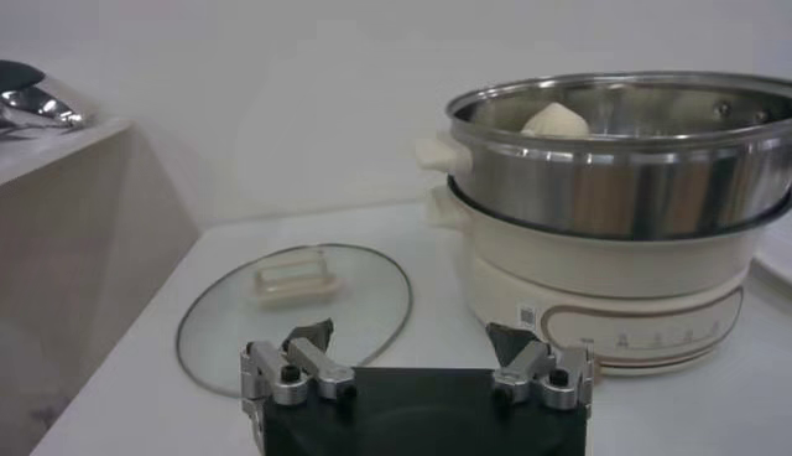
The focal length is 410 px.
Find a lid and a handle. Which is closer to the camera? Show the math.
Lid: pixel (312, 284), depth ≈ 48.6 cm
Handle: pixel (443, 155), depth ≈ 35.0 cm
Compare the depths: 35.0 < 48.6
Closer: handle
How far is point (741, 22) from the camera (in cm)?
62.1
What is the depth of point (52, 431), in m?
0.373
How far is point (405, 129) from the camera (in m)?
0.685
